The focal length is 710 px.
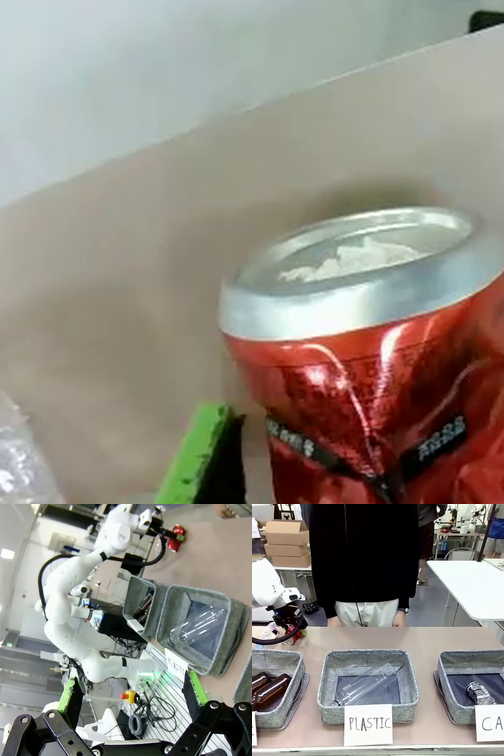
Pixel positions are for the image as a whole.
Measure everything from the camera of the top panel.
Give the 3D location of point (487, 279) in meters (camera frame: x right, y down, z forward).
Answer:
(0.036, 0.004, 0.105)

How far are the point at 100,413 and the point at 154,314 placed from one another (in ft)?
0.10

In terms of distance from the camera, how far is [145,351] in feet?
0.52

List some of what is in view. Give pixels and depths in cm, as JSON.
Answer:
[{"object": "red can", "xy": [382, 358], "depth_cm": 10.3}]

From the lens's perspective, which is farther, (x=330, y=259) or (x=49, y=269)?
(x=49, y=269)

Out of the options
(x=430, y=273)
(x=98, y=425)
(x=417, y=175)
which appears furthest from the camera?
(x=98, y=425)

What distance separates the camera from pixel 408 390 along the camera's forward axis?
10.4cm

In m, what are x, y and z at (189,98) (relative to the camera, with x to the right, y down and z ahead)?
(-0.078, -0.182, 0.832)

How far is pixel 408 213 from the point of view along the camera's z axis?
12.4 centimetres

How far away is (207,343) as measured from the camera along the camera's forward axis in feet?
0.51

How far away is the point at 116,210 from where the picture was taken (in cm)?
15.0

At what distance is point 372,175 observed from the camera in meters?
0.14

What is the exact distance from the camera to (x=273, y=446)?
12.3cm

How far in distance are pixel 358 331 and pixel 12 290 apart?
0.09m

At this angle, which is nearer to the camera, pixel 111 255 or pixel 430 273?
pixel 430 273

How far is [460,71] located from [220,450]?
8.8cm

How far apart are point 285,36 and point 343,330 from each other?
0.74 meters

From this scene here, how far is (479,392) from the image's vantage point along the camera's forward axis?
0.11 metres
